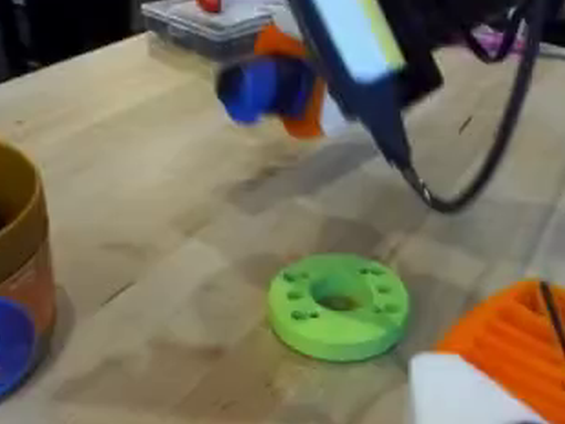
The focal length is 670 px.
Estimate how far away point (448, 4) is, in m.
0.340
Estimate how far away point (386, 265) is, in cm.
47.9
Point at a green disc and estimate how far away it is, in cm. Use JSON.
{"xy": [339, 300], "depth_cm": 43.4}
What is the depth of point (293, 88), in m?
0.471
